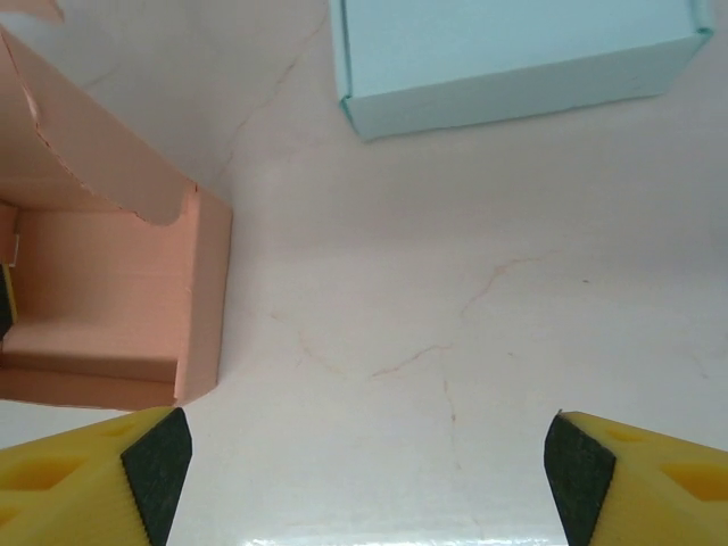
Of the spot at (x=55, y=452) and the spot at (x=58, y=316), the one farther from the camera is the spot at (x=58, y=316).
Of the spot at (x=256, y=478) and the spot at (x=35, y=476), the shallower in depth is the spot at (x=35, y=476).
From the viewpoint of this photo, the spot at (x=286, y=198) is 251 millimeters away.
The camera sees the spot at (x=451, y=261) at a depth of 227 millimeters.
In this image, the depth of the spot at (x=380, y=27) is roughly 203 millimeters.
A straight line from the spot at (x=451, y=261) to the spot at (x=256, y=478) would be 153 millimeters long.
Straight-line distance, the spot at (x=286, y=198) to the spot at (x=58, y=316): 161 millimeters.
